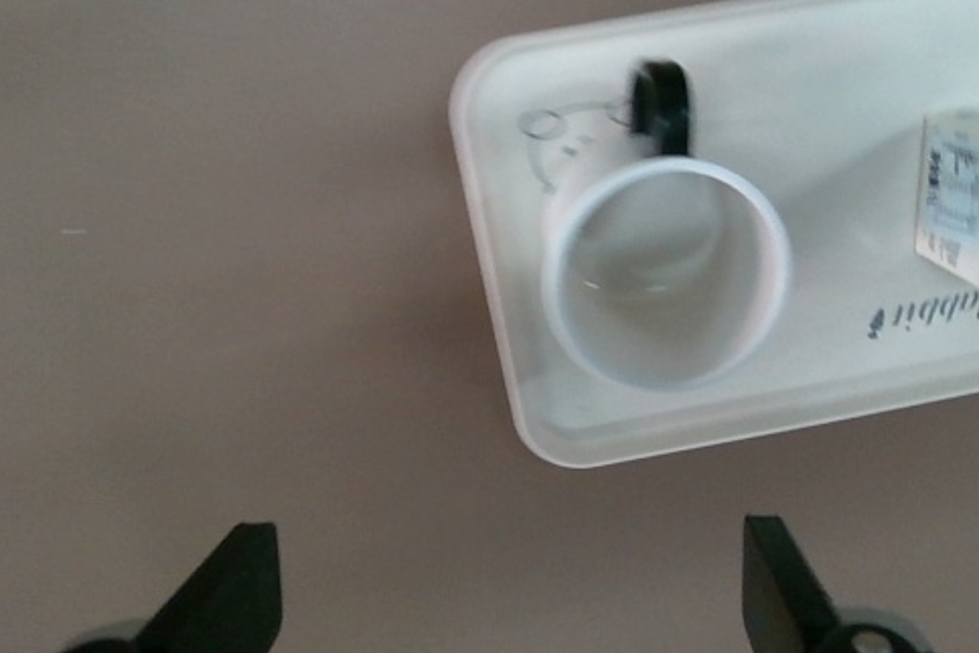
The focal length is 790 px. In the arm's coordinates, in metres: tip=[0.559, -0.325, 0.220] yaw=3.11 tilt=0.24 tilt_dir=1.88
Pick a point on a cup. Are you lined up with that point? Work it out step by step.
Cup: at (665, 278)
Spot straight below the gripper: (504, 225)
Error right in the picture ≈ 0.079 m
Error up in the picture ≈ -0.032 m
Picture right, in the arm's axes = (cos(yaw), sin(yaw)) = (cos(3.11), sin(3.11)) = (-1.000, 0.032)
Picture up, in the arm's axes = (-sin(yaw), cos(yaw)) = (-0.032, -1.000)
Move = error right · picture right + error up · picture up = 0.079 · (-1.000, 0.032) + (-0.032) · (-0.032, -1.000) = (-0.078, 0.035) m
Target = tip + move = (0.559, -0.325) + (-0.078, 0.035) = (0.481, -0.290) m
Length of the move = √((-0.078)² + 0.035²) = 0.085 m
Lined up (within 0.02 m)? 0.085 ≥ 0.02, so no
